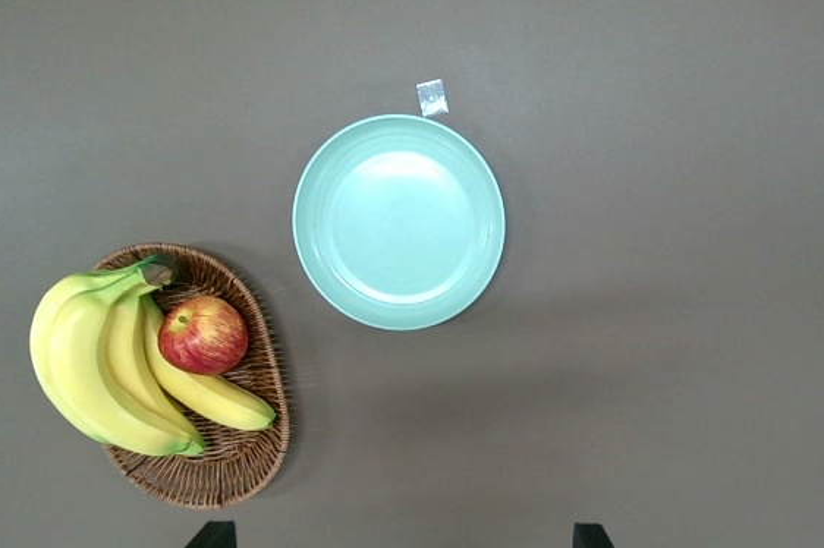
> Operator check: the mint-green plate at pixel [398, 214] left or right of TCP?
left
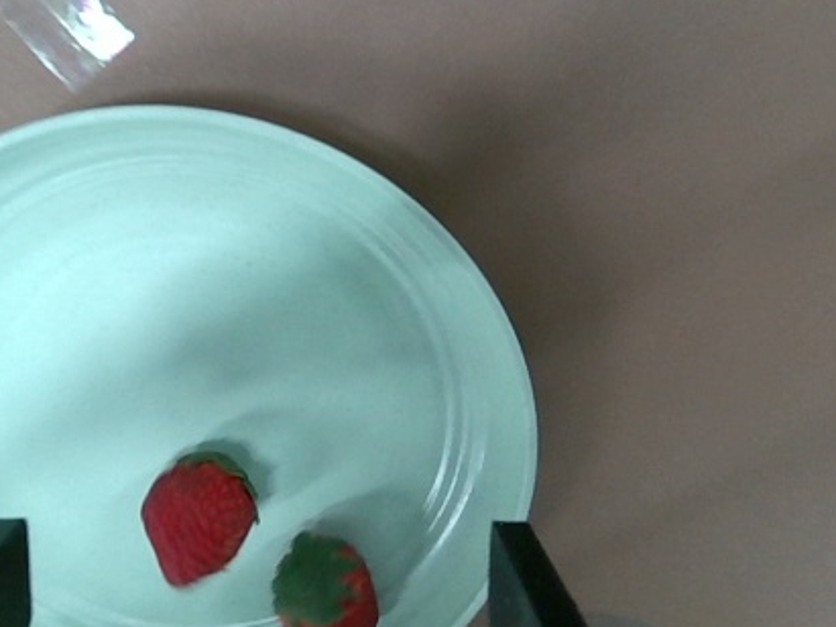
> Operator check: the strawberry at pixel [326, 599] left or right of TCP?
right
